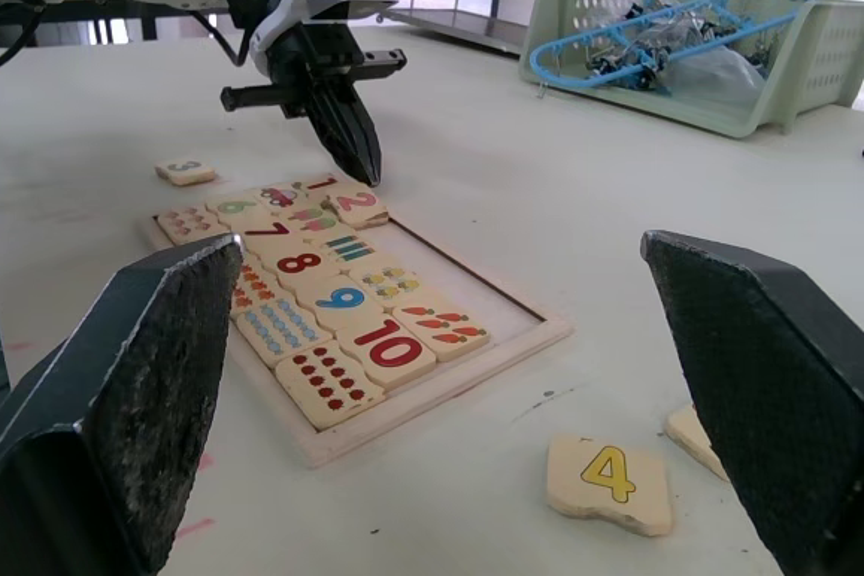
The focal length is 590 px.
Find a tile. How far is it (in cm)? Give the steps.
Location: (597, 479)
Endpoints: (548, 468), (669, 500)
Apparent span = sqrt((669 - 548)^2 + (500 - 468)^2) = 125 px
Real span: about 3.6 cm
Depth = focal length * real span / apparent span = 590 * 3.6 / 125 = 17.0 cm
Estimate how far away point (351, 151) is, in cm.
36.7
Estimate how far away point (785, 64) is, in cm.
48.4
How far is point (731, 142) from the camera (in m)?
0.488
